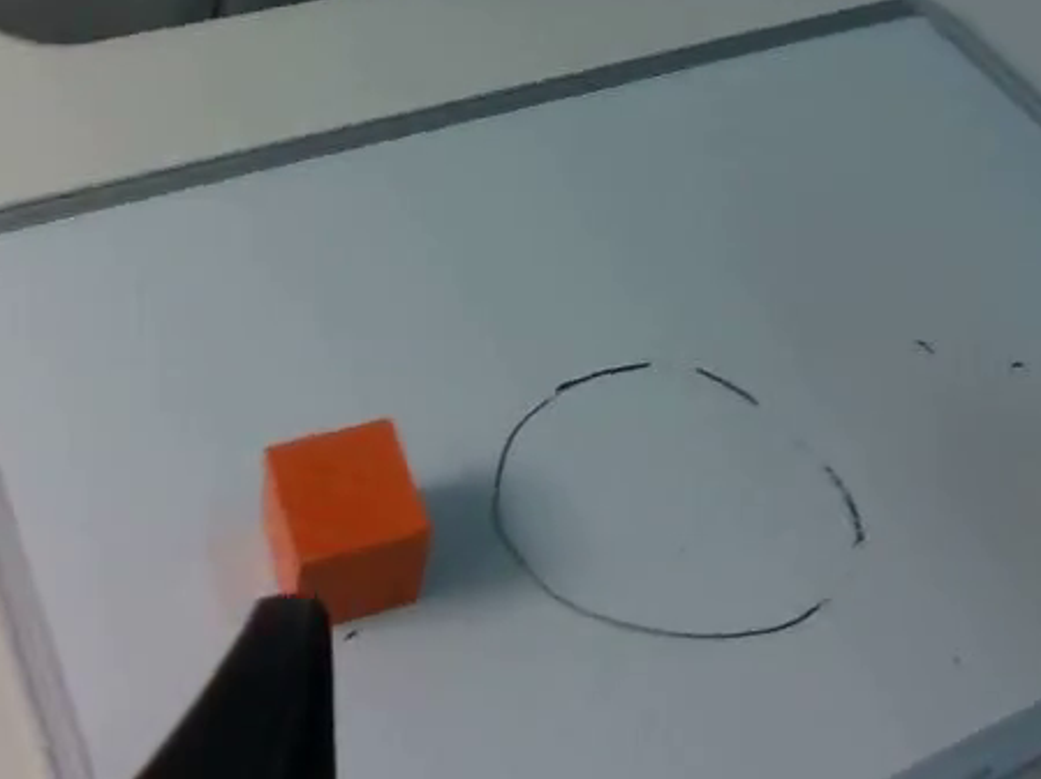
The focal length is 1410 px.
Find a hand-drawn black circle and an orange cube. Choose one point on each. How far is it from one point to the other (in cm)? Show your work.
Hand-drawn black circle: pixel (736, 544), depth ≈ 55.4 cm
Orange cube: pixel (345, 509), depth ≈ 48.3 cm
Difference in the image plane ≈ 15.2 cm
Depth difference = 55.4 − 48.3 = 7.1 cm
Distance = √(difference in the image plane² + depth difference²) = √(15.2² + 7.1²) = 16.8 cm
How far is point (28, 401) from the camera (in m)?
0.568
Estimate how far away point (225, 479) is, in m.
0.551
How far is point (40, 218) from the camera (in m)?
0.636
